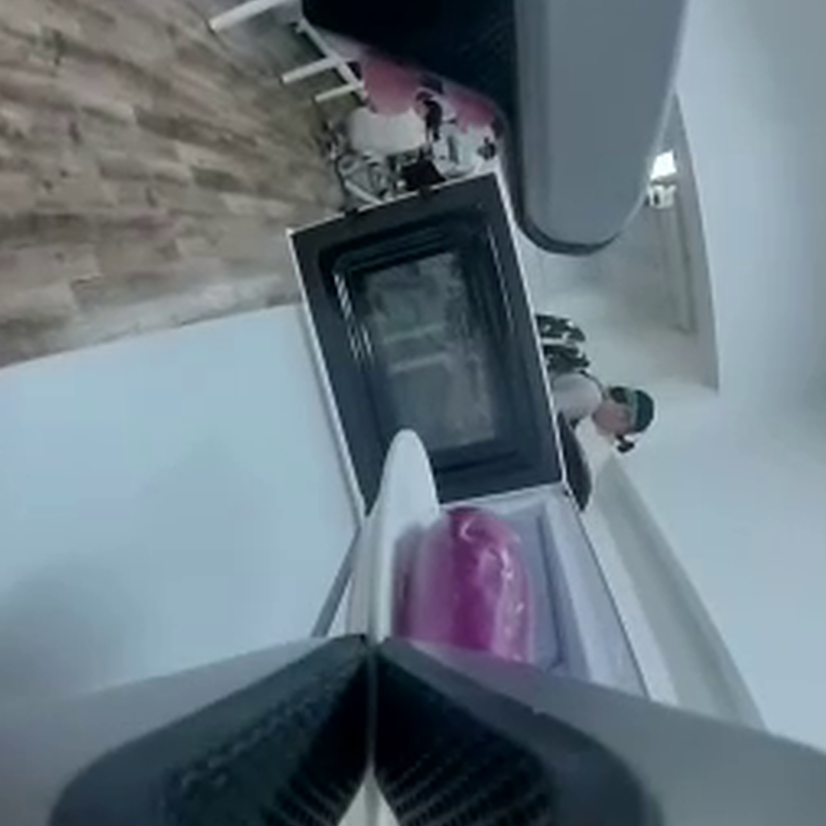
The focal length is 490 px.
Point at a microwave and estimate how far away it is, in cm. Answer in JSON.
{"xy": [414, 291], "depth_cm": 53.8}
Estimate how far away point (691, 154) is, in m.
2.069
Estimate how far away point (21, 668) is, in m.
0.162
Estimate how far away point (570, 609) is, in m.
0.353
